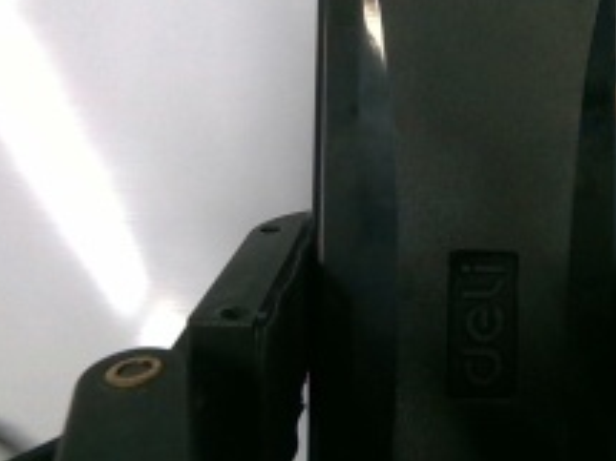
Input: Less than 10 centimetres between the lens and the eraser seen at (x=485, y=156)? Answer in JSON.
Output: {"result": true}
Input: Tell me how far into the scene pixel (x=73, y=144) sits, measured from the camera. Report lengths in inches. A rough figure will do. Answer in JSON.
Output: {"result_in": 5}
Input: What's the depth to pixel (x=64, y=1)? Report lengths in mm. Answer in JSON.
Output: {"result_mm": 122}
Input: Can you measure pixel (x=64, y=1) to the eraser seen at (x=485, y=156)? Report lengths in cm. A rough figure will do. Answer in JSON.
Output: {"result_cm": 9}
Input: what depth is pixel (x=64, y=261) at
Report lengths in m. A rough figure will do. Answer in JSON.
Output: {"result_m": 0.12}
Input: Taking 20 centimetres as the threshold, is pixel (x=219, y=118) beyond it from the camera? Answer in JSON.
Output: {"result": false}
